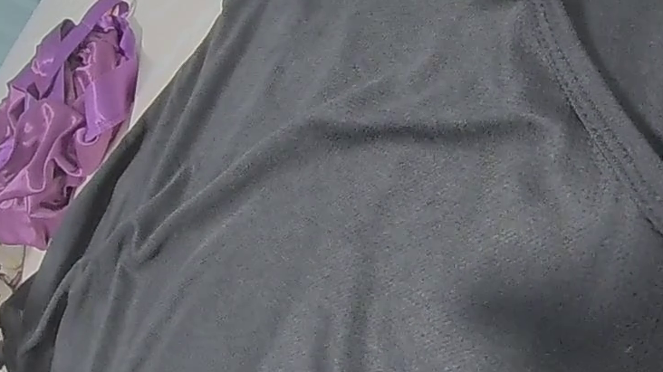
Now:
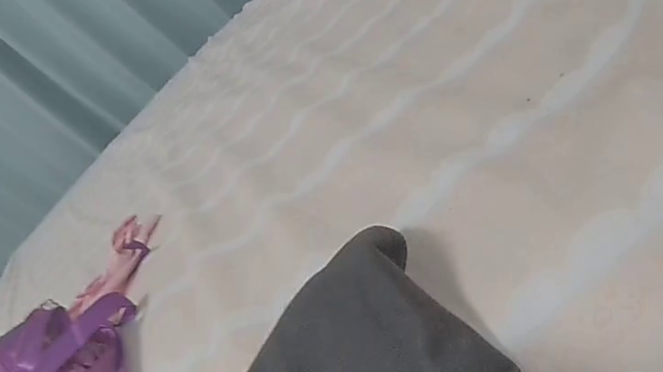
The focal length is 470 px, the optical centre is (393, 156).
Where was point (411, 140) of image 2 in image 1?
out of view
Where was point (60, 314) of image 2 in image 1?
[68, 23]
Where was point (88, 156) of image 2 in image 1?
[29, 11]
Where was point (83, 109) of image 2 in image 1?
out of view
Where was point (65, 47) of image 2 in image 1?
out of view
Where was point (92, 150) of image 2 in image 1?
[33, 5]
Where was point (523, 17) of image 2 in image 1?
out of view
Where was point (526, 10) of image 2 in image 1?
out of view
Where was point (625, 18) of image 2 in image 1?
out of view
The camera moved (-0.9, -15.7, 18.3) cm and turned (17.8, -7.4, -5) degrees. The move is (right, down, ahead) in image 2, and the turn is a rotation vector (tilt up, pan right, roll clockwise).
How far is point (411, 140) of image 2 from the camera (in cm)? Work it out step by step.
Match in image 1: out of view, so can't triangulate
Depth ≈ 25.0 cm
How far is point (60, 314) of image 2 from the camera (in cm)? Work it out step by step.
Match in image 1: (68, 23)
Lens distortion: too large to triangulate
Depth ≈ 33.4 cm
